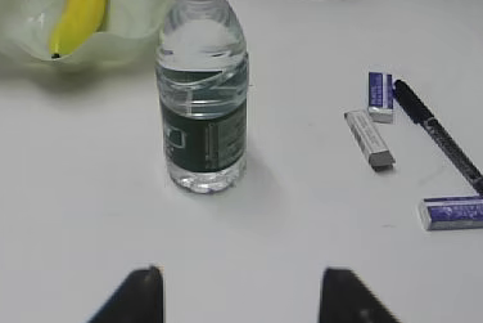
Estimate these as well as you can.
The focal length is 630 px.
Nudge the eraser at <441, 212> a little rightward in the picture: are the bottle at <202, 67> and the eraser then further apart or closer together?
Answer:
Further apart.
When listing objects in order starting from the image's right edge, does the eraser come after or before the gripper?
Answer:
Before.
